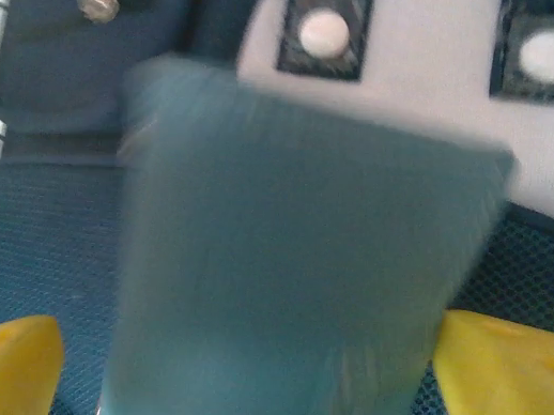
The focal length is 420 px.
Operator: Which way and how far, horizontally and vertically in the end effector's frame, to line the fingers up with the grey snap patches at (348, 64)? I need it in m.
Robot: right by 0.030 and up by 0.048
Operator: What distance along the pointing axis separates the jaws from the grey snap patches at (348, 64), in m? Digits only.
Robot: 0.056
